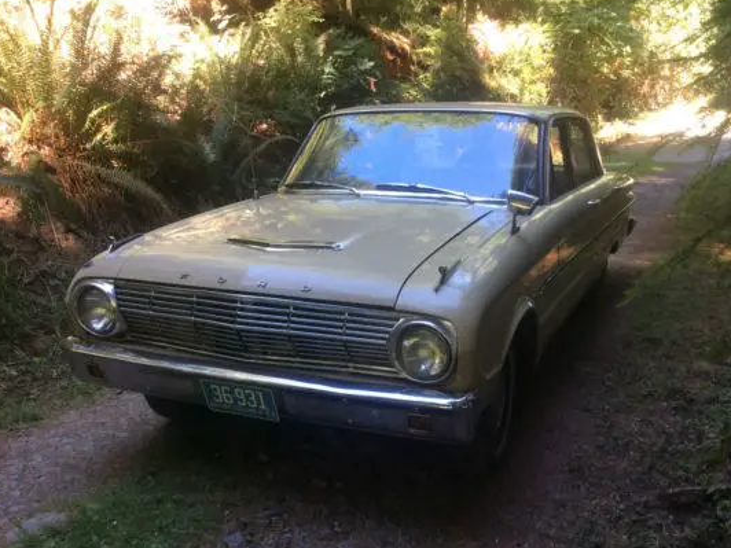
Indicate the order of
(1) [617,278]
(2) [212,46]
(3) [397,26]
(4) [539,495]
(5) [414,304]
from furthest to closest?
(3) [397,26], (2) [212,46], (1) [617,278], (4) [539,495], (5) [414,304]

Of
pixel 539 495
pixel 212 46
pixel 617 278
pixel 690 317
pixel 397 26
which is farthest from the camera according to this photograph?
pixel 397 26

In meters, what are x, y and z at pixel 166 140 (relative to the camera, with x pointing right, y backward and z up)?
(-2.02, -7.28, 1.35)

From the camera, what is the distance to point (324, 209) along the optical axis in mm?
4020

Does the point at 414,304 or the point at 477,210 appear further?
the point at 477,210

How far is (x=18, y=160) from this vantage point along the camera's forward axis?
6259 millimetres

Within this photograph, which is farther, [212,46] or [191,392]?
[212,46]

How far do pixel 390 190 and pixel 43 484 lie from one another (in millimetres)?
2452

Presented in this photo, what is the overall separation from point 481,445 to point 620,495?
712 mm

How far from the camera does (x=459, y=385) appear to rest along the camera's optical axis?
2798 millimetres

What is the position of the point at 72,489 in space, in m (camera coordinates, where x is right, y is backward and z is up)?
(-1.46, -3.55, -1.08)

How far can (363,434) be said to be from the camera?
3.88 meters

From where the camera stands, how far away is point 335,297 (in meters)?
2.89

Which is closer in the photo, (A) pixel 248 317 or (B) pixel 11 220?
(A) pixel 248 317

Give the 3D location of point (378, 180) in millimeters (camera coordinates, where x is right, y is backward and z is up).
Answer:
(80, -4310, 566)

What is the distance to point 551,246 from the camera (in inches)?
155

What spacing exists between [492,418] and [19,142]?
16.8ft

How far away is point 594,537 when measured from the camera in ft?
9.92

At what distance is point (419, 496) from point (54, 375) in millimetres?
2907

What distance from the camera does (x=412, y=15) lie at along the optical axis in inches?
486

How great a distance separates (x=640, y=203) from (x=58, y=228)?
830cm

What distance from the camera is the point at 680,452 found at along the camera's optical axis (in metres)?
3.64

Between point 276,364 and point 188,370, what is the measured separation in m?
0.42
